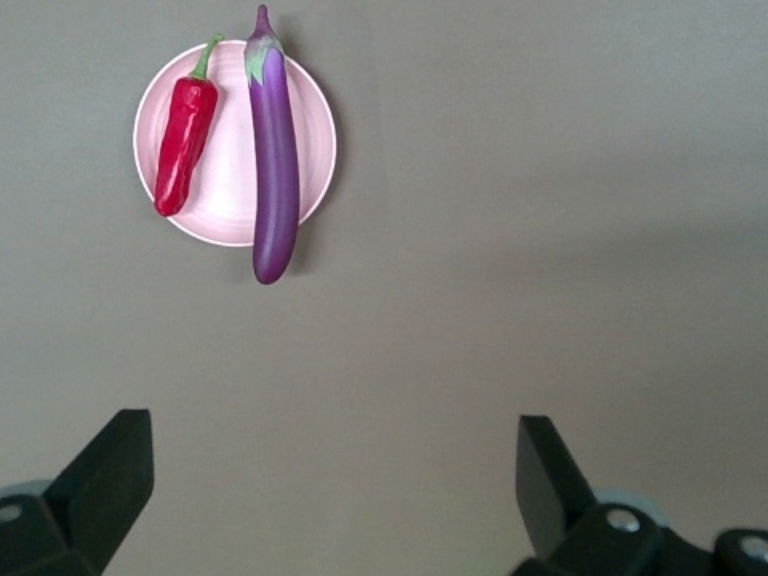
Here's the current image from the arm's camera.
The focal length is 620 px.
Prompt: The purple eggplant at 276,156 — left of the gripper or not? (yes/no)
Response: Yes

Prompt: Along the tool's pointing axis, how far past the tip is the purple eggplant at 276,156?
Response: 39.4 centimeters

